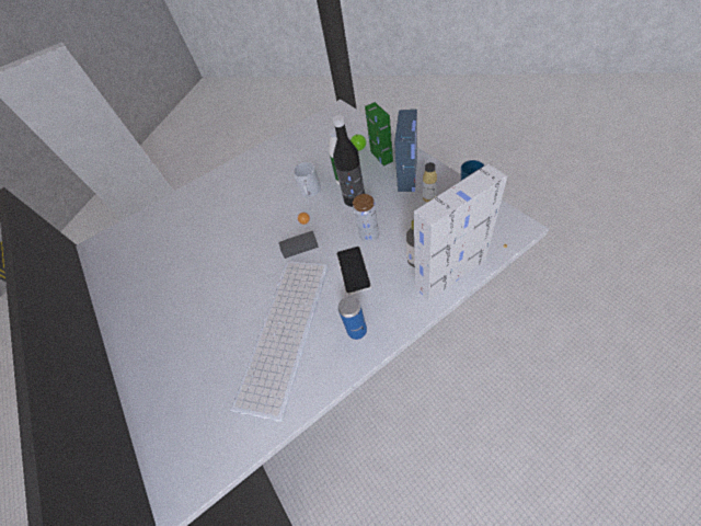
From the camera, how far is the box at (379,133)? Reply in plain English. It's roughly 116.2 centimetres from the lens.
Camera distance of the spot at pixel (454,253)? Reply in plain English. 83.2 centimetres.
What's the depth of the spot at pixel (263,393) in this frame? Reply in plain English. The camera is 84.2 centimetres from the spot at pixel (263,393).
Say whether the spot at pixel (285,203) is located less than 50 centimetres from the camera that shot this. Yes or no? No
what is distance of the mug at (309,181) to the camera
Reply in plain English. It's 118.2 centimetres away.
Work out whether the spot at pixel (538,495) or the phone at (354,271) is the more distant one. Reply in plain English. The spot at pixel (538,495) is the more distant one.
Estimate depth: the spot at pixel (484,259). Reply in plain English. It's roughly 96.7 centimetres from the lens.
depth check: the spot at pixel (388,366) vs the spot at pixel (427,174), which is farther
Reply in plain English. The spot at pixel (388,366) is more distant.
